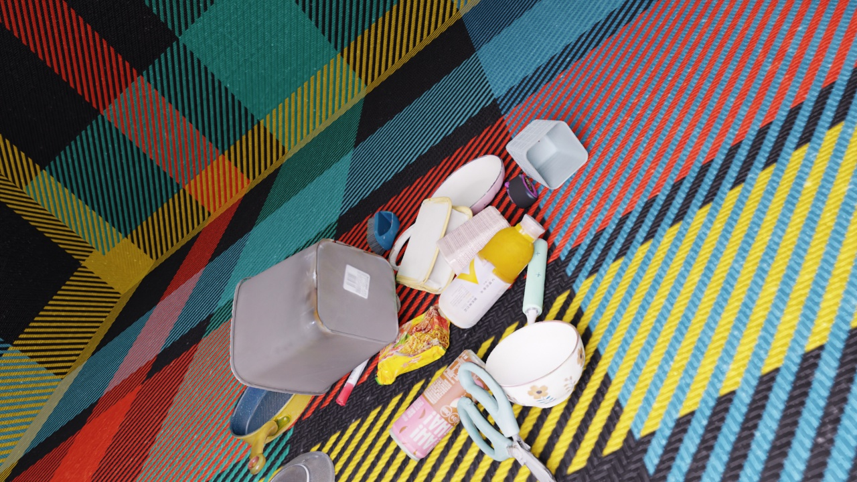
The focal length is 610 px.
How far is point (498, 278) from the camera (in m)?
0.86
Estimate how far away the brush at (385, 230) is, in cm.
135.5
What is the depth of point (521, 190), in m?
1.04
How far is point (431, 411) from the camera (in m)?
0.76
